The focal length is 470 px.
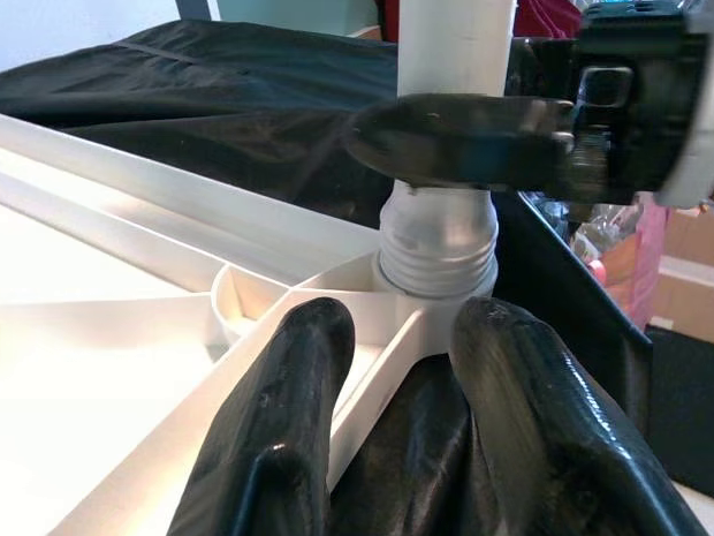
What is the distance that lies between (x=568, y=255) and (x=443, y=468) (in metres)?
0.102

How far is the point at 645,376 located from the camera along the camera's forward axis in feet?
0.584

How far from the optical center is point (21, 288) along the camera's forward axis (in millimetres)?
230

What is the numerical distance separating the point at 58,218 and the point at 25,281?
0.046 meters

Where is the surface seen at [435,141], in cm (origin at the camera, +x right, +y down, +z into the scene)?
(2.1, -3.3, 11.9)

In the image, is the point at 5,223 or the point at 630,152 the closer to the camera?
the point at 630,152

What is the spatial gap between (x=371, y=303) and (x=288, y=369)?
0.101 meters

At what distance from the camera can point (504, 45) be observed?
0.126 metres

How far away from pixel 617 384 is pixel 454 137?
0.420 ft

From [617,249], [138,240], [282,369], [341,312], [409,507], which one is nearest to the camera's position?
[282,369]

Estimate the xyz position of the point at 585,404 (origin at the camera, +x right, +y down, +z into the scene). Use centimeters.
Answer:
(3.1, 1.8, 6.0)

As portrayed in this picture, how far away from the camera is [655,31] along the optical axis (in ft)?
0.365

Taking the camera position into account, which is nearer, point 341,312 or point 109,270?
point 341,312

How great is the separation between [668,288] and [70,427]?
41.30 inches

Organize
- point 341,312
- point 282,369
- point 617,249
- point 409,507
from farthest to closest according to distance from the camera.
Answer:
point 617,249
point 409,507
point 341,312
point 282,369

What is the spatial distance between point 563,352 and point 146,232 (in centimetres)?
20.5

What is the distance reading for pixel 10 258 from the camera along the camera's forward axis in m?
0.246

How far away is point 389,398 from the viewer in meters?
0.164

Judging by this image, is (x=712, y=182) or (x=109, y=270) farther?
(x=109, y=270)

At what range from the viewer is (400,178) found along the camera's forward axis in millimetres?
134

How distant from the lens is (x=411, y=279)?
167 mm

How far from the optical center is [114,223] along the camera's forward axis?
236mm

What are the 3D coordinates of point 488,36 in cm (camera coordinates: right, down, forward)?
(3.6, -6.3, 12.3)
